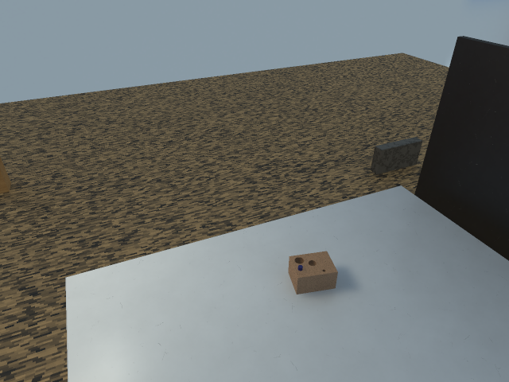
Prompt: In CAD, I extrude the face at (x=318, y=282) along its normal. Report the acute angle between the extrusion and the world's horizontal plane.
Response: 0°

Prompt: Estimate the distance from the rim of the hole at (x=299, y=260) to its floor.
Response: 1.4 centimeters

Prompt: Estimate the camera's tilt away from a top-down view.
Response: 57°

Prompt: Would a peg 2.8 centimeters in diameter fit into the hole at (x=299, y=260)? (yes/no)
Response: no

